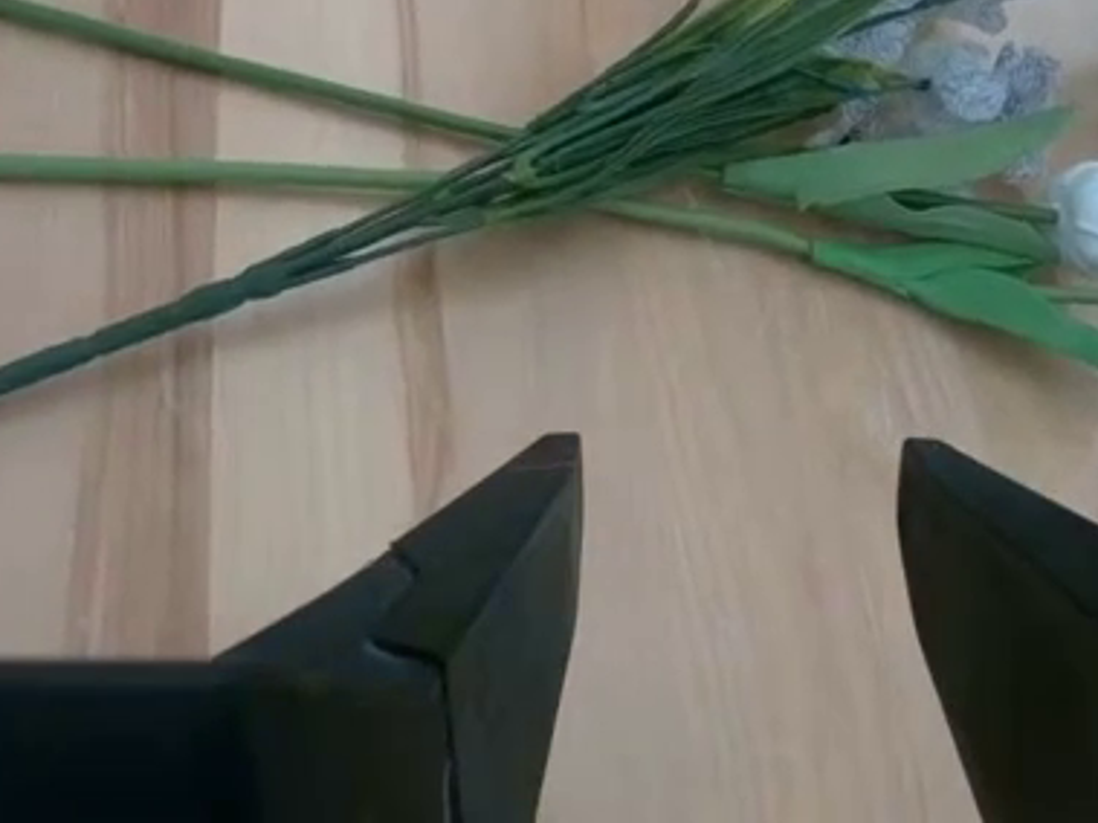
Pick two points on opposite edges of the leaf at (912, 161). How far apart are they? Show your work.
Actual size ≈ 8.8 cm
Edge pixels: (745, 191), (1056, 137)
Size in the image = √((1056 − 745)² + (191 − 137)²) = 316 px
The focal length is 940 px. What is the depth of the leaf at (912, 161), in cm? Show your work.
Depth = focal length × actual size ÷ size in the image = 940 × 8.8 ÷ 316 = 26.2 cm
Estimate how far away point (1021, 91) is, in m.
0.268
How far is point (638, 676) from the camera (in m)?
0.191
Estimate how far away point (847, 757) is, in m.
0.199
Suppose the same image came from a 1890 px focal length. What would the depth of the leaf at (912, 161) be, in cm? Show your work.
Depth = focal length × actual size ÷ size in the image = 1890 × 8.8 ÷ 316 = 52.6 cm
